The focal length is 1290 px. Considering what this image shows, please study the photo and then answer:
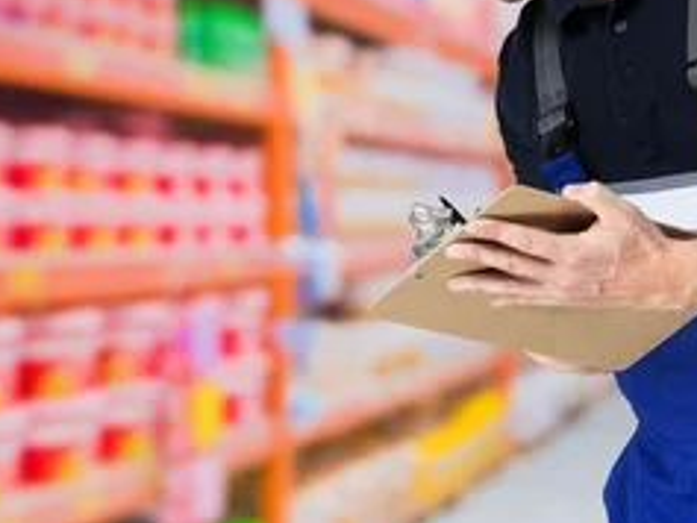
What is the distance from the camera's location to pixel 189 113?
3.90 meters

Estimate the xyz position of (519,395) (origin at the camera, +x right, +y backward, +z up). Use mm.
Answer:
(861, -6556, -676)

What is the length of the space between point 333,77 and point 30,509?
2.04m

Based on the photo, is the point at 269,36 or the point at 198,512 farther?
the point at 269,36

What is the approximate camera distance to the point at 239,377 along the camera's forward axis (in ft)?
11.9

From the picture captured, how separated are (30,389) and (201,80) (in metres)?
1.01

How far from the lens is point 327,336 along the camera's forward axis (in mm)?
4266

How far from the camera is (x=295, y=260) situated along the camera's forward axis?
3963mm

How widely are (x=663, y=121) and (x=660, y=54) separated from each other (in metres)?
0.07

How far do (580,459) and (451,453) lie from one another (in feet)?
4.84

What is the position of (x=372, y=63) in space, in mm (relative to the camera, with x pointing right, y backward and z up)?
(86, -4754, 729)

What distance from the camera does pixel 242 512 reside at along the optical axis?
13.3ft

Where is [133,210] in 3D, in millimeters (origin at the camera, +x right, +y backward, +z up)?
(-524, -3150, 125)

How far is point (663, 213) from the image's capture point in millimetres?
1263

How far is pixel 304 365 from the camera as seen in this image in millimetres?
4027

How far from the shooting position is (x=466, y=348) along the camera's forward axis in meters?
5.77

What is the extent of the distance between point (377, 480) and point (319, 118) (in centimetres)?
130

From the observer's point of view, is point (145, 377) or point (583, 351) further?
point (145, 377)

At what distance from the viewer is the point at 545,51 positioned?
1434 millimetres

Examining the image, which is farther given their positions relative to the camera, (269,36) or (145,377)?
(269,36)

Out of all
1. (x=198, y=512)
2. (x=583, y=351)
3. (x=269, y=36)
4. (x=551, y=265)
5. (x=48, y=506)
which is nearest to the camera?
(x=551, y=265)

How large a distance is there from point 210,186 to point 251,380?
0.57m

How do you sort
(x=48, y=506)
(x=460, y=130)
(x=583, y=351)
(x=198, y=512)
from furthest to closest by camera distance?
(x=460, y=130) > (x=198, y=512) > (x=48, y=506) > (x=583, y=351)
